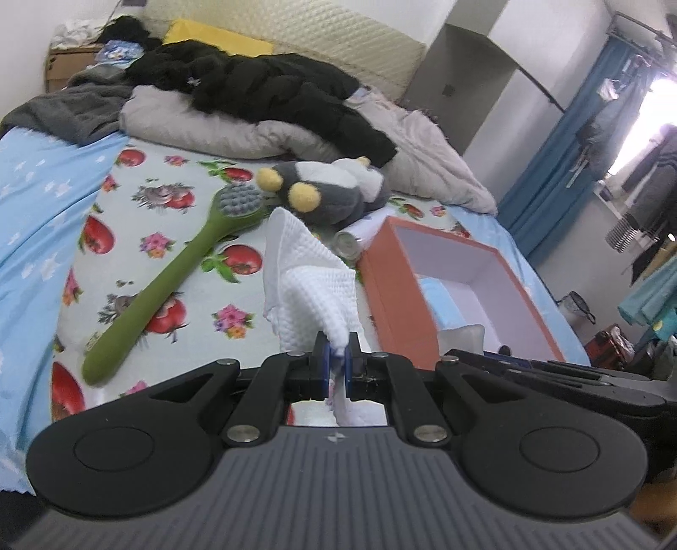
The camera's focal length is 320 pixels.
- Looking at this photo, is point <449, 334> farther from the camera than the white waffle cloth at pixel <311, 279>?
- Yes.
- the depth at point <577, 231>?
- About 78.5 inches.
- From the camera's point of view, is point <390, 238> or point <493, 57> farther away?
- Point <493, 57>.
